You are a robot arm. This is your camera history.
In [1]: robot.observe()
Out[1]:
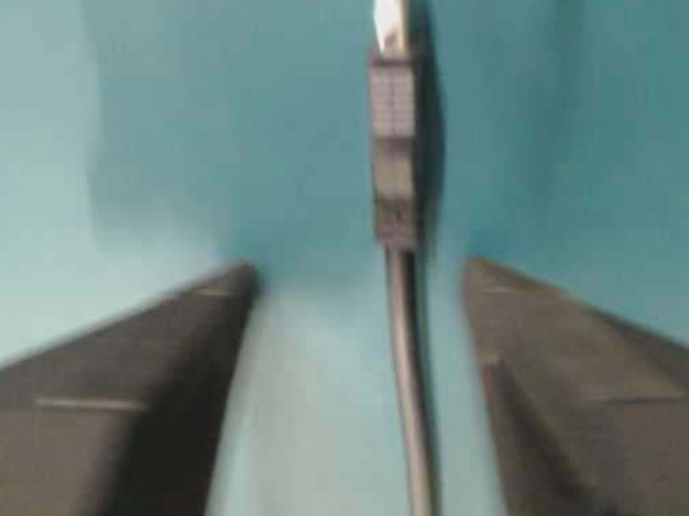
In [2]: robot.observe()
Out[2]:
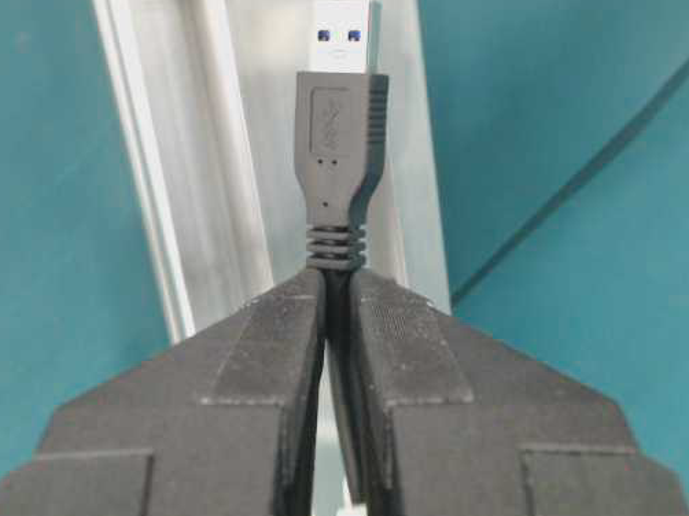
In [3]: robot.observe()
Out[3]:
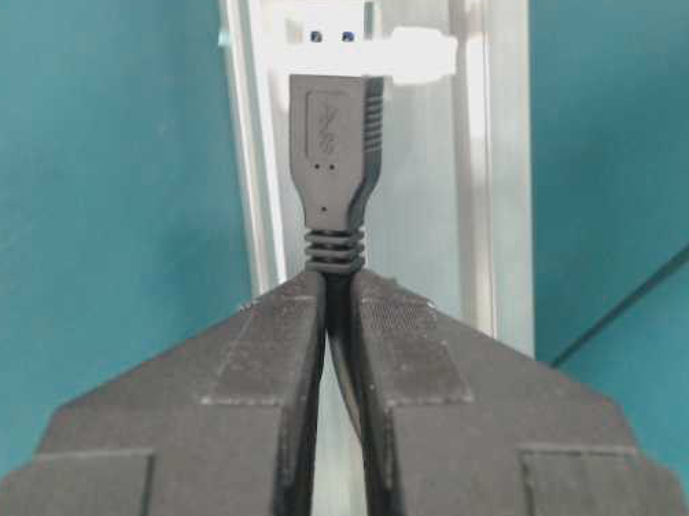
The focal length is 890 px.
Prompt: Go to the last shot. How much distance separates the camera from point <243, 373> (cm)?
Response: 10.3 cm

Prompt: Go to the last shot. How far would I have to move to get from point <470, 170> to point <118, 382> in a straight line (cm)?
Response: 11.3 cm

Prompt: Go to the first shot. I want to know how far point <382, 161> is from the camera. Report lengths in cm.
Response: 13.6 cm

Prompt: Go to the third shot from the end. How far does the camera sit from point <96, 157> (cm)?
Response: 15.1 cm

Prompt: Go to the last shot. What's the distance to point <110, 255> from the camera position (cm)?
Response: 19.9 cm

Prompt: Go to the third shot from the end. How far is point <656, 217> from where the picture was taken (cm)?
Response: 15.2 cm

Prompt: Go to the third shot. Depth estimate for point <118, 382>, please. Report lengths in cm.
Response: 10.0 cm

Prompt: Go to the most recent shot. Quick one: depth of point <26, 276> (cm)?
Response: 19.3 cm

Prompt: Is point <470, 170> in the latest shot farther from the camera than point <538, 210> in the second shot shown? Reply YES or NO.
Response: NO

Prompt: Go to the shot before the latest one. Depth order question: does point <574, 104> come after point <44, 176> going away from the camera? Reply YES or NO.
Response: YES

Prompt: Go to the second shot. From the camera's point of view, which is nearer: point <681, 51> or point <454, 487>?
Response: point <454, 487>

